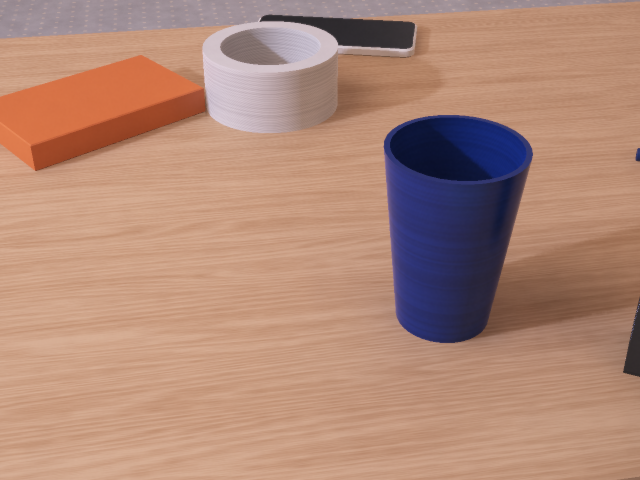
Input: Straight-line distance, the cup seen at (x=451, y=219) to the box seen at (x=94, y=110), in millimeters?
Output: ~336 mm
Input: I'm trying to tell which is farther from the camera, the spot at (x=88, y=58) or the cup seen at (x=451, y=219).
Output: the spot at (x=88, y=58)
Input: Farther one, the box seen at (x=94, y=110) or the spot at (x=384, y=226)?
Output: the box seen at (x=94, y=110)
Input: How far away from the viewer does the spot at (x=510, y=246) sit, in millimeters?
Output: ~559 mm
